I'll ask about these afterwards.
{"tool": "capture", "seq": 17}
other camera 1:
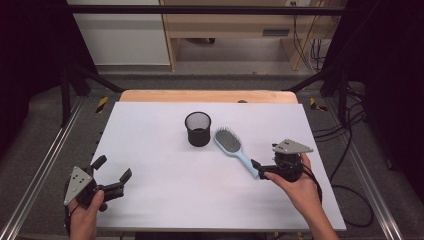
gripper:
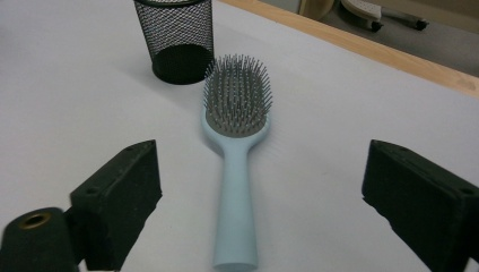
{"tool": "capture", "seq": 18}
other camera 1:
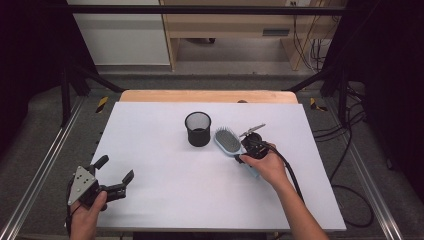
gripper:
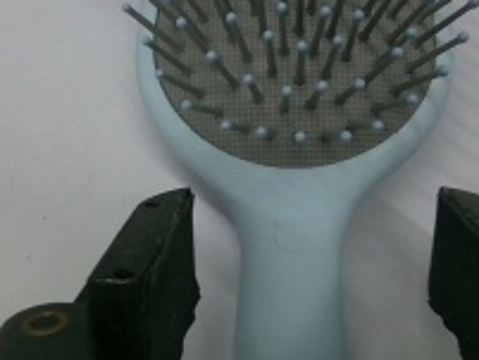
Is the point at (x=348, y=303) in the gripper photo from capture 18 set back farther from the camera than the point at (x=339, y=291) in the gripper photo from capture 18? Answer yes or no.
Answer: yes
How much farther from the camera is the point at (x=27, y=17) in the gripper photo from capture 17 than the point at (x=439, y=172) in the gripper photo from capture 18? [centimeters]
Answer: 26.1cm
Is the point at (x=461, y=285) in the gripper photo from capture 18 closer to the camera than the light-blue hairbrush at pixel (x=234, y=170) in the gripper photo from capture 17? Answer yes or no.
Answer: yes
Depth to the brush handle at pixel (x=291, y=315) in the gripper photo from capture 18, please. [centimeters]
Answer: 8.6cm
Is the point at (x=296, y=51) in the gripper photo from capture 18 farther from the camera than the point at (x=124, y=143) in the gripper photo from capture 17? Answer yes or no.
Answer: no
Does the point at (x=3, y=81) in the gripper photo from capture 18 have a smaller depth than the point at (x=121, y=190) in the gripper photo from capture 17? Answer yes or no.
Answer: no
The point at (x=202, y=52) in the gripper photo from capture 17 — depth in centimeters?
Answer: 28.6cm
